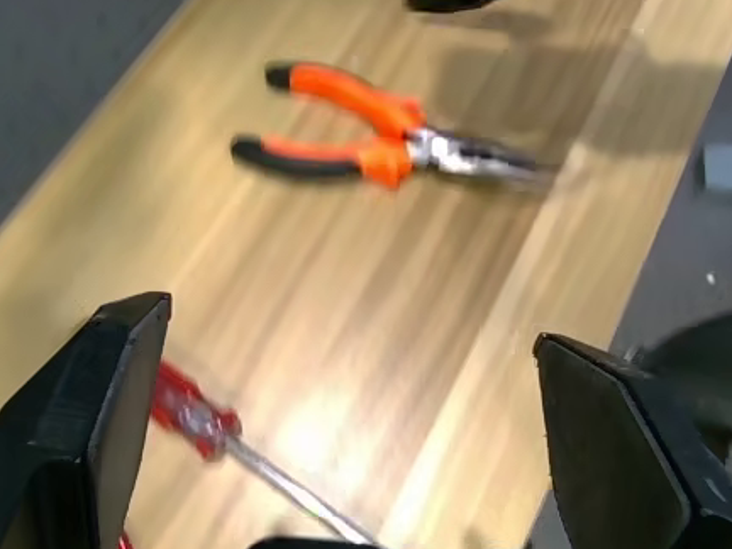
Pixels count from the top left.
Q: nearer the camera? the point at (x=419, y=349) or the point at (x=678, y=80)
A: point at (x=419, y=349)
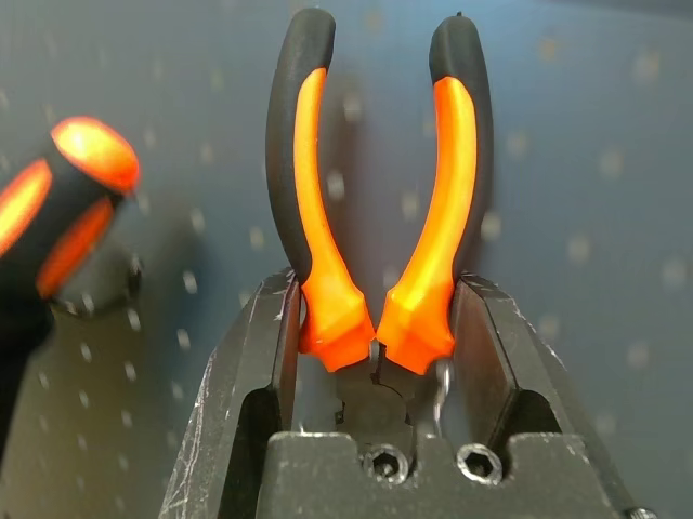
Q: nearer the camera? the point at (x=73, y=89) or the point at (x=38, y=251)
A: point at (x=38, y=251)
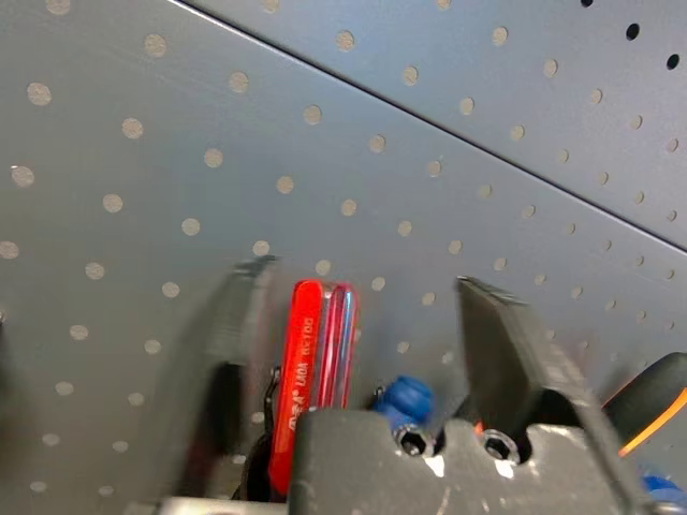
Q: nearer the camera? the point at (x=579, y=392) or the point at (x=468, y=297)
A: point at (x=579, y=392)
